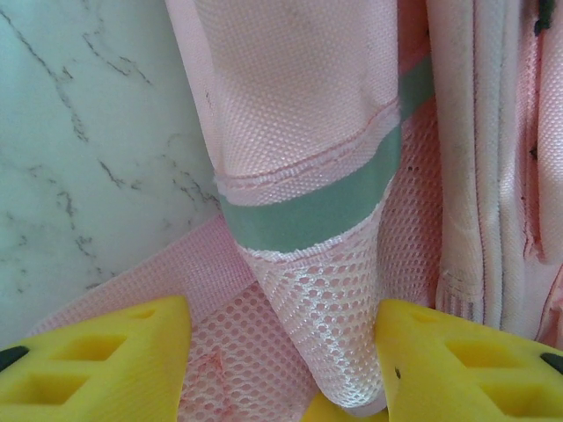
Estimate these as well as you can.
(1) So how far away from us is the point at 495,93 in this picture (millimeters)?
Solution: ~95 mm
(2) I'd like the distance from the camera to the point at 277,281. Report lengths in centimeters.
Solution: ~8.2 cm
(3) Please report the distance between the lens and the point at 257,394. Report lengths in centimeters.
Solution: ~11.4 cm
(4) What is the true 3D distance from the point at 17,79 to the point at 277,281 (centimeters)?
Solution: ~7.9 cm
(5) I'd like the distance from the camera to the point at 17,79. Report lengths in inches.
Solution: ~3.2 in
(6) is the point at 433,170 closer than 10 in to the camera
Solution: Yes
